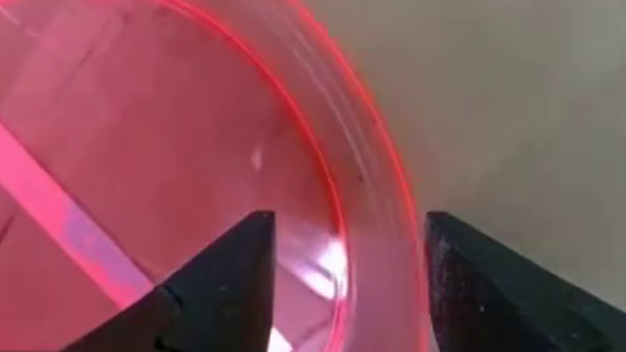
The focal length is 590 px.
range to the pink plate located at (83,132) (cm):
13.3
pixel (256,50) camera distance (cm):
11.6
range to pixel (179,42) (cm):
12.0
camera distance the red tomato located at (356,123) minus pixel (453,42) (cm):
not in frame
